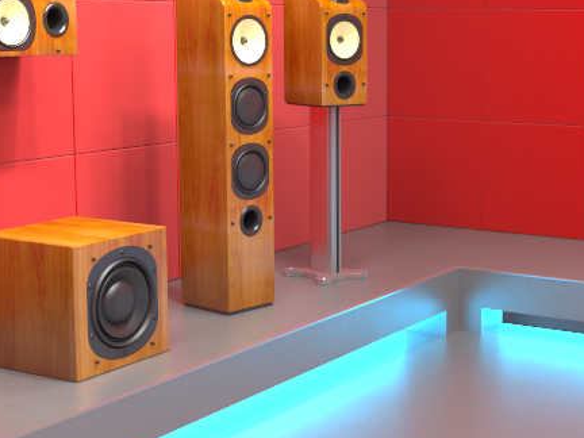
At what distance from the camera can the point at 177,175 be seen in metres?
4.42

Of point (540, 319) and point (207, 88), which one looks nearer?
point (207, 88)

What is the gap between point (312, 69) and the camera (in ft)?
13.9

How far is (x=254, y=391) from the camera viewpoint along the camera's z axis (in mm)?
3565

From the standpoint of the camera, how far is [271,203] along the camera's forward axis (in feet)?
13.0

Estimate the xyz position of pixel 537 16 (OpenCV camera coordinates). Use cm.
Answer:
(106, -88, 511)

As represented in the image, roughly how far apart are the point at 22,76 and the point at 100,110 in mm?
353

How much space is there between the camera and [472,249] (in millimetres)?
4962

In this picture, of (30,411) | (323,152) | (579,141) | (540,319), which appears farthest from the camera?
(579,141)

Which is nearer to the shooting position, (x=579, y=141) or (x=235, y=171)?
(x=235, y=171)

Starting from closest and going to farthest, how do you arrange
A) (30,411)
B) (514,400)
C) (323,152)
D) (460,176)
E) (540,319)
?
1. (30,411)
2. (514,400)
3. (323,152)
4. (540,319)
5. (460,176)

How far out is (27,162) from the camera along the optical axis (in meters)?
3.84

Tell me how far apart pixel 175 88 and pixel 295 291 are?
0.85m

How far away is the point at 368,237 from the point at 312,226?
855mm

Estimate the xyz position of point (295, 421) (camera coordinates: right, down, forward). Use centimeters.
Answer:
(1, 61, 364)

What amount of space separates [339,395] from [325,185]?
85 centimetres

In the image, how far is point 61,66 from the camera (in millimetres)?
3917

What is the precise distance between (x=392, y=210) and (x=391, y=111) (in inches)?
18.4

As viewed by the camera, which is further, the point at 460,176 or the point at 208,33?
the point at 460,176

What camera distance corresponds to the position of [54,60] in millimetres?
3891

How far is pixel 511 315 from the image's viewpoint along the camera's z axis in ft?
15.5

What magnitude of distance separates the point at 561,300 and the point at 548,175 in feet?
3.16

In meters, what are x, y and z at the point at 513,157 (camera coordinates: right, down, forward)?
(0.98, -0.27, 5.27)
